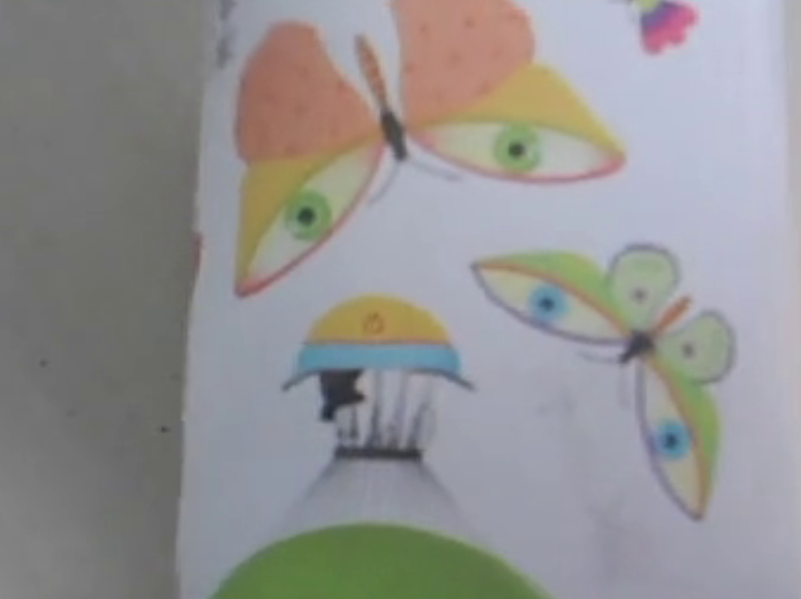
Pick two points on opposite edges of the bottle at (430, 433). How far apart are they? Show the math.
Actual span: about 5.7 cm
Edge pixels: (186, 433), (790, 433)
Apparent span = 790 - 186 = 604 px
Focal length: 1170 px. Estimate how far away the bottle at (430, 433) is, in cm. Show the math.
Distance = focal length * actual span / apparent span = 1170 * 5.7 / 604 = 11.0 cm
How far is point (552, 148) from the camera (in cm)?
11.1
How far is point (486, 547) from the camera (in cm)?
10.1
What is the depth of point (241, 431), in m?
0.107
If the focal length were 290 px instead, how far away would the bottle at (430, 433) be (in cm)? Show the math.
Distance = focal length * actual span / apparent span = 290 * 5.7 / 604 = 2.7 cm
